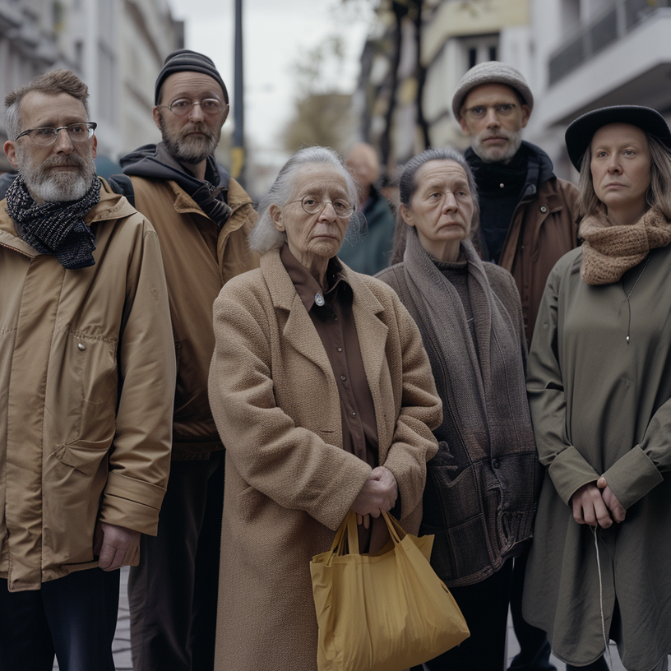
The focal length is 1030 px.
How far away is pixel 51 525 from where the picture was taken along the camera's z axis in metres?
2.90

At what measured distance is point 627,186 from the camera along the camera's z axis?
346 cm

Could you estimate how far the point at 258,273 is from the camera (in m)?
3.17

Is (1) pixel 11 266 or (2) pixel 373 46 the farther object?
(2) pixel 373 46

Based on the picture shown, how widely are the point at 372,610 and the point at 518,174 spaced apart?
6.50ft

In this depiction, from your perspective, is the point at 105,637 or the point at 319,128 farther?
the point at 319,128

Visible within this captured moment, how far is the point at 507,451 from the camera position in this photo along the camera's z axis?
3481 millimetres

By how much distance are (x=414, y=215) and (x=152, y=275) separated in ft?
3.46

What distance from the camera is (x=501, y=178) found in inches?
165

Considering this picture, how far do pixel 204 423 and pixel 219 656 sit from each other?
0.81 meters

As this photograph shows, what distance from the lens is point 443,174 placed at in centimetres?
363

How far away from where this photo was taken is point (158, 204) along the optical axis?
3656 millimetres

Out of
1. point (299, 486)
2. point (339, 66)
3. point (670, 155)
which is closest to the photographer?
point (299, 486)

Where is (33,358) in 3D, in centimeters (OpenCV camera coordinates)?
(-87, 7, 294)

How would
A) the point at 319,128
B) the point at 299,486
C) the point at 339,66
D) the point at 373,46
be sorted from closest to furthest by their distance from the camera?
1. the point at 299,486
2. the point at 373,46
3. the point at 339,66
4. the point at 319,128

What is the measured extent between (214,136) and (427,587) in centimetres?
181

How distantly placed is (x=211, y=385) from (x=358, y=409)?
449mm

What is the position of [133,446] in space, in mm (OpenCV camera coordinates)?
(-590, 323, 2998)

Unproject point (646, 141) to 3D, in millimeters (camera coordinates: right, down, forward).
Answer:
(1052, -655, 3493)

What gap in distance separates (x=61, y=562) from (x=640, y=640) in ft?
5.92

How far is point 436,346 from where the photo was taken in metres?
3.51

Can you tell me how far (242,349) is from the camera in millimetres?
2957

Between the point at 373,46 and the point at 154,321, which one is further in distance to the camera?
the point at 373,46
